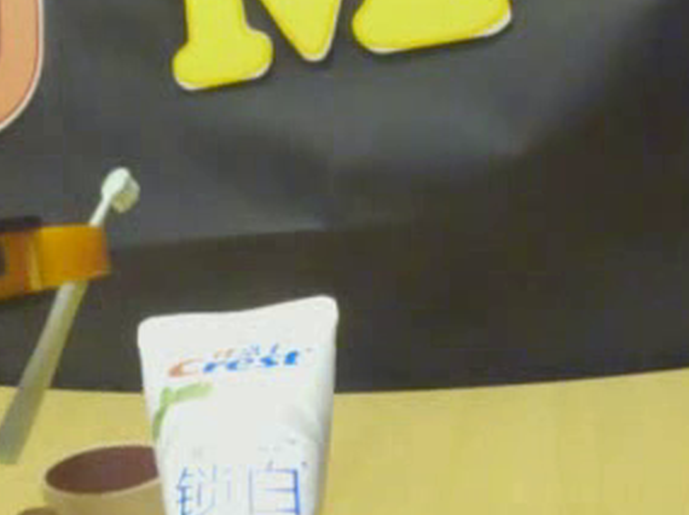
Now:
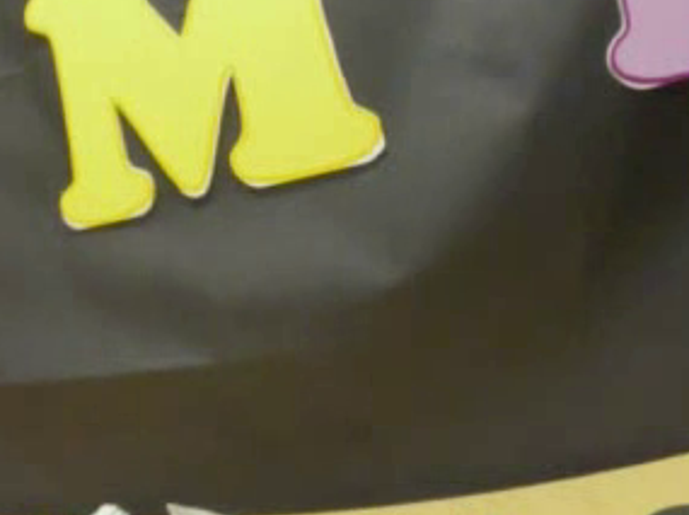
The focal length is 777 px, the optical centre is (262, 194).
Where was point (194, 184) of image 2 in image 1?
[314, 48]
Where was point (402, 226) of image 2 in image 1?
[524, 98]
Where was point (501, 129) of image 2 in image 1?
[627, 12]
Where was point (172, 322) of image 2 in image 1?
[285, 187]
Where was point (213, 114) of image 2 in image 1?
out of view
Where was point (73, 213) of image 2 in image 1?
[186, 73]
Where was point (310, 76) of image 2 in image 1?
out of view
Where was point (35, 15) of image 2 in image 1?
out of view
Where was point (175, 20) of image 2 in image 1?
out of view
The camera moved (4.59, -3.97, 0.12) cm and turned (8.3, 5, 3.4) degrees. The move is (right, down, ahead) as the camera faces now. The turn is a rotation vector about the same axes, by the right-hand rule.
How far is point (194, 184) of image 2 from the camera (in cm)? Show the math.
Match in image 1: (314, 48)
Lens distortion: too large to triangulate
Depth ≈ 76.1 cm
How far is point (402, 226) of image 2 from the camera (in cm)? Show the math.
Match in image 1: (524, 98)
Lens distortion: too large to triangulate
Depth ≈ 66.6 cm
